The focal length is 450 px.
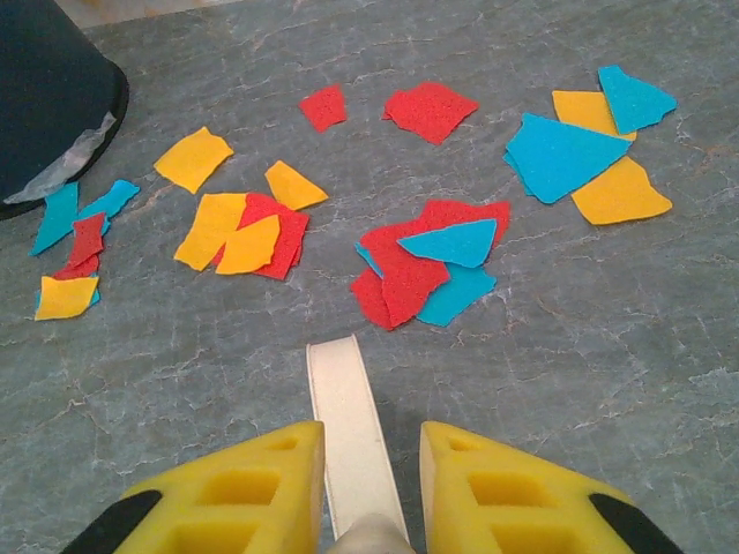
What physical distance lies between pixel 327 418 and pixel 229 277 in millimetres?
216

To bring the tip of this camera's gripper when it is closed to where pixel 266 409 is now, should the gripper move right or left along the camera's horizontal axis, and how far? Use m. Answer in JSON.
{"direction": "left", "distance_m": 0.071}

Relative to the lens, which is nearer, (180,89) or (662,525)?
(662,525)

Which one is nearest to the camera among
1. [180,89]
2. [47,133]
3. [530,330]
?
[530,330]

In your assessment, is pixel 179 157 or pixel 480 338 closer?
pixel 480 338

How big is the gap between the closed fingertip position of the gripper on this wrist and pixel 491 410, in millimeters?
190

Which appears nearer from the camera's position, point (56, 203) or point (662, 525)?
point (662, 525)

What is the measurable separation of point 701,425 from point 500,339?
112mm

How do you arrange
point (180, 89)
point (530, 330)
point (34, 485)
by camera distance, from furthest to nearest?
point (180, 89)
point (34, 485)
point (530, 330)

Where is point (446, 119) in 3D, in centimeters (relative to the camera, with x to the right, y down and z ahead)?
(5.9, -12.6, 36.8)

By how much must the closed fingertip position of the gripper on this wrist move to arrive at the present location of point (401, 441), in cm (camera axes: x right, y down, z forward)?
(1.6, 6.5, 17.5)

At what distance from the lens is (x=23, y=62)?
378 mm

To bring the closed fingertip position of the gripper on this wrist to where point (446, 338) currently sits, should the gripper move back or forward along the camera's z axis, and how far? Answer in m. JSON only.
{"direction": "forward", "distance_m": 0.196}

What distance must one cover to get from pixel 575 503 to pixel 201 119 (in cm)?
46.4

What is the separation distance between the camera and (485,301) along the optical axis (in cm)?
29.4

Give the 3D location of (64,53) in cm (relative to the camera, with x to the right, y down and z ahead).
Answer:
(-28.7, -20.3, 41.3)

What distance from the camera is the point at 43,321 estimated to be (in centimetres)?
37.3

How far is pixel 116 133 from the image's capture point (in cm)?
46.1

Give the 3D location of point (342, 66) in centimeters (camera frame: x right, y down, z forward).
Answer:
(-3.0, -19.7, 42.8)

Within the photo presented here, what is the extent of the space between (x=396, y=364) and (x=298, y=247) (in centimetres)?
11.9

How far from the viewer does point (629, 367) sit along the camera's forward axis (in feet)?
0.84

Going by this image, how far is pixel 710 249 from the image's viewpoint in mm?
276

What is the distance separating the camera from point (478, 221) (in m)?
0.32

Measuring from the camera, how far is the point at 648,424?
243 millimetres

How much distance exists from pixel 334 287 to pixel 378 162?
11.3cm

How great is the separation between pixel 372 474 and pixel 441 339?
0.15m

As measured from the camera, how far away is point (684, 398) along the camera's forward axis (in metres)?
0.24
